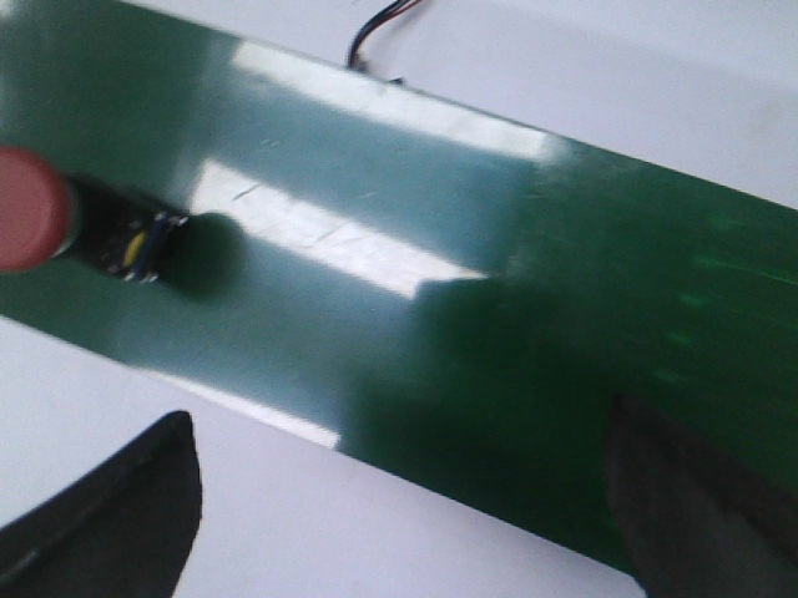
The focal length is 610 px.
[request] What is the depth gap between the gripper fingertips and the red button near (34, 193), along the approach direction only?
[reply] The red button near (34, 193) is 8.2 centimeters ahead.
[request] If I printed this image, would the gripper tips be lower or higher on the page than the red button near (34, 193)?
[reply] The gripper tips are lower in the image.
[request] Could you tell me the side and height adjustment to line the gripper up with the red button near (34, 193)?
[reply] The offset is 11.0 centimeters left and 3.2 centimeters up.
